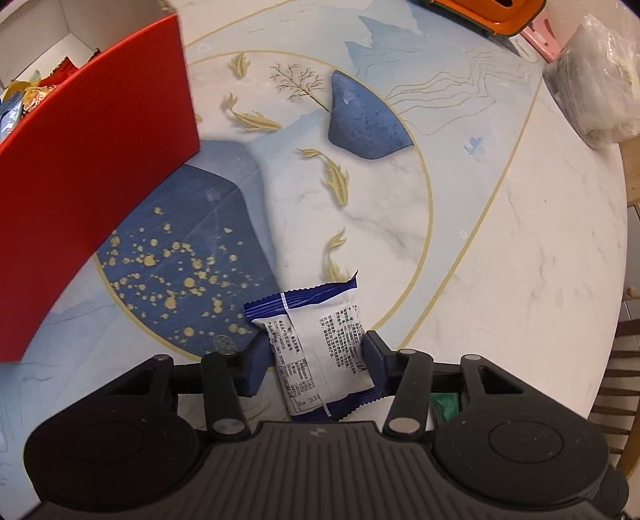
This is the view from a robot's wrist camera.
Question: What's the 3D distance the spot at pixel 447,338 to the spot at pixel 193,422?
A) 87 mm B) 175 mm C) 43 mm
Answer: B

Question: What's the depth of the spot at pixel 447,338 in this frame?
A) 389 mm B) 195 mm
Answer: B

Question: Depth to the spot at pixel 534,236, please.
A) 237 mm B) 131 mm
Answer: A

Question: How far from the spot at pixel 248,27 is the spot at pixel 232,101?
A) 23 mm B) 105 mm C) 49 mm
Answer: B

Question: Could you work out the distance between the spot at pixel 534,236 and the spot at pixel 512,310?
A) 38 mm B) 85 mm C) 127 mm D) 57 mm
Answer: B

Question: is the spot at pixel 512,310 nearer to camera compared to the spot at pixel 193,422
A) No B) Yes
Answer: A

